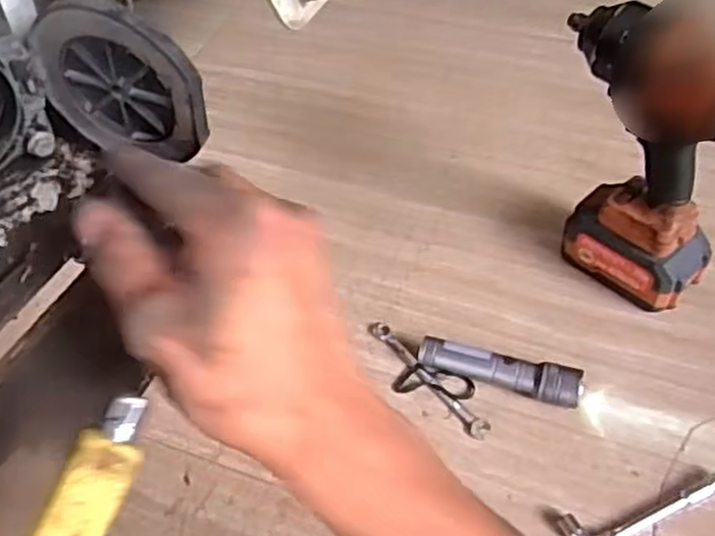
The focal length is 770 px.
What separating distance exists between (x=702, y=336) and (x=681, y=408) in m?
0.083

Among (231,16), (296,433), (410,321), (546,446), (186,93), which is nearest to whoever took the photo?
(296,433)

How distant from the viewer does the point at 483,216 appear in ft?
2.791

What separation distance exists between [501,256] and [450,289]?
0.070 metres

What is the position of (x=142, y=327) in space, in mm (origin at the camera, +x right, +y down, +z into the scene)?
(-74, 20, 263)

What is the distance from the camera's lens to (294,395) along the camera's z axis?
0.851ft

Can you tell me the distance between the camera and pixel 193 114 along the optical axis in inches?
12.47

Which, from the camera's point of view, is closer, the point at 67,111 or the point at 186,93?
the point at 186,93

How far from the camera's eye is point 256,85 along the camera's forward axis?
0.975 metres

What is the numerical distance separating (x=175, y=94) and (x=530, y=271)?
55.8cm

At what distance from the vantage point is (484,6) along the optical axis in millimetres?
1124

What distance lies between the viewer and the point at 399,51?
3.436 ft

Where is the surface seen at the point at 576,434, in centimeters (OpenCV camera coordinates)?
(19.4, 14.7, 68.4)

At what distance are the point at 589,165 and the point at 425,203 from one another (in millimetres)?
191

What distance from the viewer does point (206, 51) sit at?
40.74 inches

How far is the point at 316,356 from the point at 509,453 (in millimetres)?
452

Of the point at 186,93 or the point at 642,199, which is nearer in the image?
the point at 186,93

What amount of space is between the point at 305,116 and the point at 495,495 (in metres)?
0.498

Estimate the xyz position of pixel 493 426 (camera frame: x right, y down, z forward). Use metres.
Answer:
(0.122, 0.143, 0.696)

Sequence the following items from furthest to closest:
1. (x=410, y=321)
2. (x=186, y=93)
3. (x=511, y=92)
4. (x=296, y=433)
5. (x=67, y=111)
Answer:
(x=511, y=92) → (x=410, y=321) → (x=67, y=111) → (x=186, y=93) → (x=296, y=433)

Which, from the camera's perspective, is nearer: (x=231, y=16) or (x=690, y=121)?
(x=690, y=121)

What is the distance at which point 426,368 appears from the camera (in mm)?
729

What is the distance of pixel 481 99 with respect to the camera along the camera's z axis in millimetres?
971
